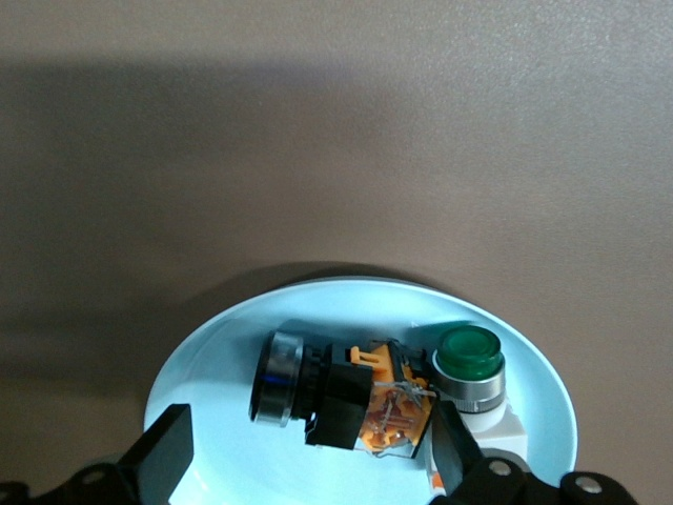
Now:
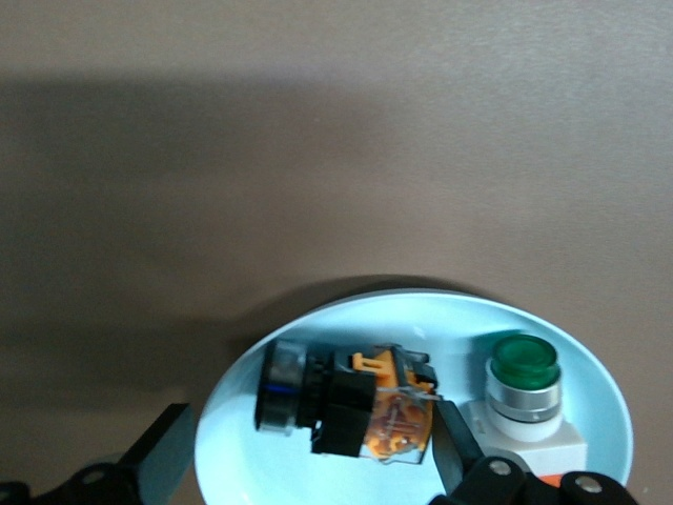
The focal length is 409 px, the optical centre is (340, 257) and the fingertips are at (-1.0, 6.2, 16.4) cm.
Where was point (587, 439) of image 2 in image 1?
[529, 429]
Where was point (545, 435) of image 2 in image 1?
[488, 425]
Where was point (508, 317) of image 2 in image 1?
[455, 308]
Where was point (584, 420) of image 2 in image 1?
[525, 410]
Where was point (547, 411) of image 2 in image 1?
[490, 402]
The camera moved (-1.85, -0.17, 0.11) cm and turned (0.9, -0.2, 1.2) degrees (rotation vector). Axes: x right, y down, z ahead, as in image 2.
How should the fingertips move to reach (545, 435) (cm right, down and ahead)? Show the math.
Same point in image 1: (488, 425)
Lens distortion: small
With the camera's turn undone = (488, 425) rotated by (-0.9, 0.2, -1.2) degrees = (494, 430)
Disparity in x = 494 - 545 = -51 px
Pixels from centre = 494 - 340 = 154 px
Depth = (focal length * move right - pixels from centre * move ahead) / disparity = (409 * (-1.85) - 154 * 0.11) / (-51) = (-756.65 - 16.94) / (-51) = -773.59 / (-51) = 15.2 cm
Right of the camera = (x - centre x) * depth / focal length = (545 - 340) * 15.2 / 409 = 7.6 cm
Down from the camera = (y - centre y) * depth / focal length = (435 - 257) * 15.2 / 409 = 6.6 cm
Offset = (right, down, depth) - fingertips = (7.6, 6.6, 15.2) - (-1.0, 6.2, 16.4) = (8.6, 0.4, -1.2) cm
Between the fingers? no
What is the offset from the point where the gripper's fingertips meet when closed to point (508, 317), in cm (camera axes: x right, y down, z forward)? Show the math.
Same point in image 1: (455, 308)
Lens distortion: small
With the camera's turn undone = (455, 308) rotated by (-0.9, 0.2, -1.2) degrees = (458, 312)
Disparity in x = 458 - 508 = -50 px
Pixels from centre = 458 - 340 = 118 px
Depth = (focal length * move right - pixels from centre * move ahead) / disparity = (409 * (-1.85) - 118 * 0.11) / (-50) = (-756.65 - 12.98) / (-50) = -769.63 / (-50) = 15.4 cm
Right of the camera = (x - centre x) * depth / focal length = (508 - 340) * 15.4 / 409 = 6.3 cm
Down from the camera = (y - centre y) * depth / focal length = (317 - 257) * 15.4 / 409 = 2.3 cm
Offset = (right, down, depth) - fingertips = (6.3, 2.3, 15.4) - (-1.0, 6.2, 16.4) = (7.3, -3.9, -1.0) cm
Between the fingers? no
